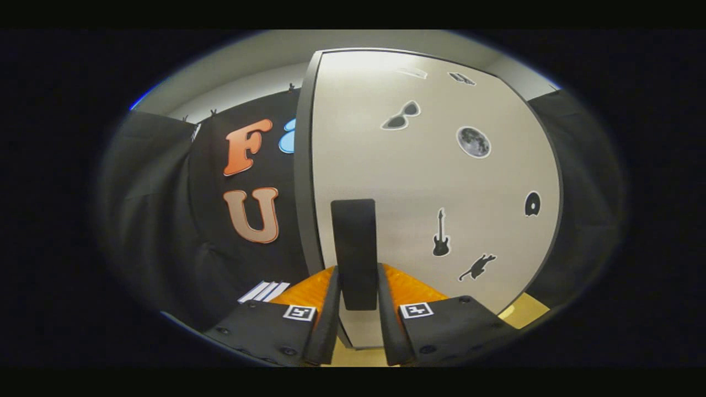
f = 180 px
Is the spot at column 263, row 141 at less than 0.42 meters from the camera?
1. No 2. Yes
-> 1
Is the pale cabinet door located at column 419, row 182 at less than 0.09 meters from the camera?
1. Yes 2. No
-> 2
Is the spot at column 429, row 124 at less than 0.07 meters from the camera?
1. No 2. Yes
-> 1
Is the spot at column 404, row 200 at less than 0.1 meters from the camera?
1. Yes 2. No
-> 2
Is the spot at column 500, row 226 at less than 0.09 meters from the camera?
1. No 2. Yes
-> 1
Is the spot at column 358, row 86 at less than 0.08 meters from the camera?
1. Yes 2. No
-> 2
